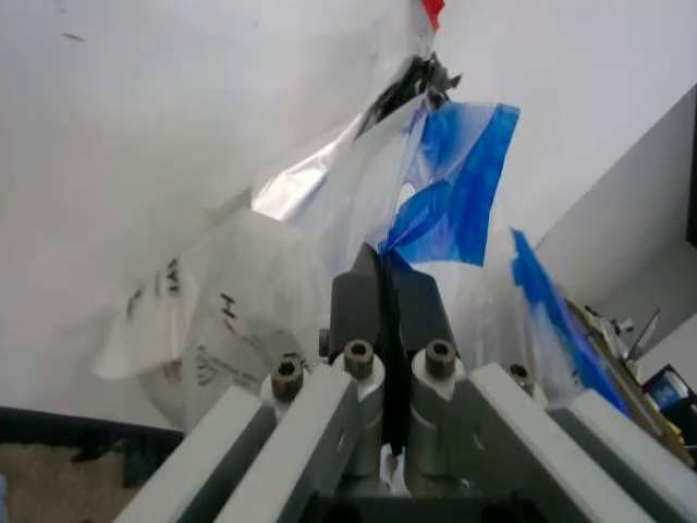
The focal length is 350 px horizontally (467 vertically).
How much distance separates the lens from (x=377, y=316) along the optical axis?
0.106 meters

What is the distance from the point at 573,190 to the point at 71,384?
2.857 feet

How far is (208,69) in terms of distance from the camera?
1.101 feet

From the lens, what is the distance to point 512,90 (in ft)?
1.604

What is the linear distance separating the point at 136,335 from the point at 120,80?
216 mm

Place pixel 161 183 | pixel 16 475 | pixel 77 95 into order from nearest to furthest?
pixel 77 95 → pixel 161 183 → pixel 16 475

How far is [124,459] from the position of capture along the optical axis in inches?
22.49

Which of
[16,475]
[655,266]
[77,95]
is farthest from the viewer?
[655,266]

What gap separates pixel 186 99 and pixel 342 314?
314 millimetres

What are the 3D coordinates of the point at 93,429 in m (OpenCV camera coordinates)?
(-0.388, 0.190, 0.527)

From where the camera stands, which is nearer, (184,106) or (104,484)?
(184,106)

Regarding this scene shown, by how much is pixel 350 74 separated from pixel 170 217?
0.780 feet

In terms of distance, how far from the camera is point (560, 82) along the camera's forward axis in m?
0.512

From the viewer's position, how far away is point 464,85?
0.455 m

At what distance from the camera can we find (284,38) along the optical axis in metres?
0.346

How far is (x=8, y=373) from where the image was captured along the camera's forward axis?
431mm

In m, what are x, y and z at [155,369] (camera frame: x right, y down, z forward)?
(-0.219, 0.091, 0.396)

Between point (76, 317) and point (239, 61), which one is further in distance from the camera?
point (76, 317)

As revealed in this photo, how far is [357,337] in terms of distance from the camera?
0.324ft

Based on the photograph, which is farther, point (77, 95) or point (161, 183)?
point (161, 183)

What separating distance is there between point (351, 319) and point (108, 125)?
339mm

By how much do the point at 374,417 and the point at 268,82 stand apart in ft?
1.099

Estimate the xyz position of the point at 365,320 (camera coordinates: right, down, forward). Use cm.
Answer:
(0.5, 1.3, 10.4)
